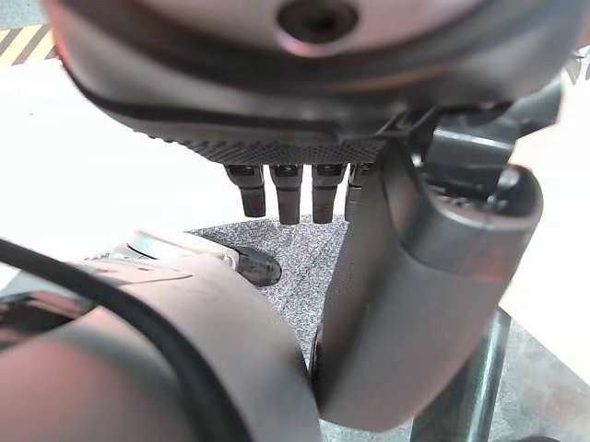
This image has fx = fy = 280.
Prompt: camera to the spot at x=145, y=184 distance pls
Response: Depth: 58.4 cm.

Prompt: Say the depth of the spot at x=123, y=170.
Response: Maybe 57.9 cm.

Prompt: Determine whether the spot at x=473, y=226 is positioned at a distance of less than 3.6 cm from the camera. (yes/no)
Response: no

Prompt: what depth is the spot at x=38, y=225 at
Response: Roughly 54.4 cm from the viewpoint.

